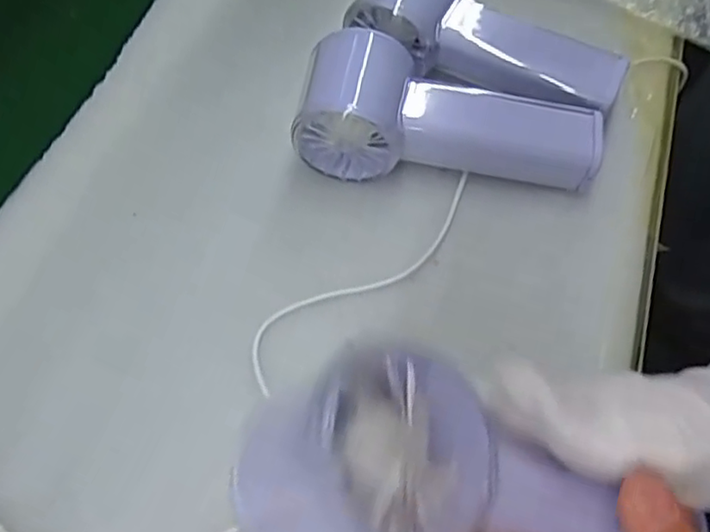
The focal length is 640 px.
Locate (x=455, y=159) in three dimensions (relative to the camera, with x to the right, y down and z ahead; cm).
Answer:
(5.2, -5.5, 32.7)

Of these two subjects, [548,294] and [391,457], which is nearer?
[391,457]

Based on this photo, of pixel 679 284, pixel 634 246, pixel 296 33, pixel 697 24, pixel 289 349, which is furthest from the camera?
pixel 679 284

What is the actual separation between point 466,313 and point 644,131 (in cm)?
15.3

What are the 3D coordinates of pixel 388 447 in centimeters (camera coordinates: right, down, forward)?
(0.9, 4.7, 16.6)

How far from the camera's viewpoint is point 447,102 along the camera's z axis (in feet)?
1.046

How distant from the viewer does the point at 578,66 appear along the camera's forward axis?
336 millimetres

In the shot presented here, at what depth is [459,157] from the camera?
325mm

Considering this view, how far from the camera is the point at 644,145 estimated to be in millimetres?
350

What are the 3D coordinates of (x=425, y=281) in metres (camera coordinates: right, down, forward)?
(0.034, 0.008, 0.312)

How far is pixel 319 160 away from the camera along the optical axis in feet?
1.104

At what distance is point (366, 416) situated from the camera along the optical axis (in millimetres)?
169

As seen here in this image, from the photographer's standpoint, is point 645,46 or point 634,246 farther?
point 645,46

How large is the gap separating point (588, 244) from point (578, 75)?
0.297 ft

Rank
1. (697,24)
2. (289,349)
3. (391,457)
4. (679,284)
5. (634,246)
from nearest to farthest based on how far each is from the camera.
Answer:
(391,457)
(289,349)
(634,246)
(697,24)
(679,284)

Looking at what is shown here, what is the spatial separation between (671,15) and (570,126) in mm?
131

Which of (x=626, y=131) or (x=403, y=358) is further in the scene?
(x=626, y=131)

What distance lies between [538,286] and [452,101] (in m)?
0.102

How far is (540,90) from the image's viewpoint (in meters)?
0.335

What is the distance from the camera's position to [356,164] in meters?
0.332

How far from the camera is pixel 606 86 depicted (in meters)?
0.332

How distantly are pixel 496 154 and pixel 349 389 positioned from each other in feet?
0.620

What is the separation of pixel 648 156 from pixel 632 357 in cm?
12.2
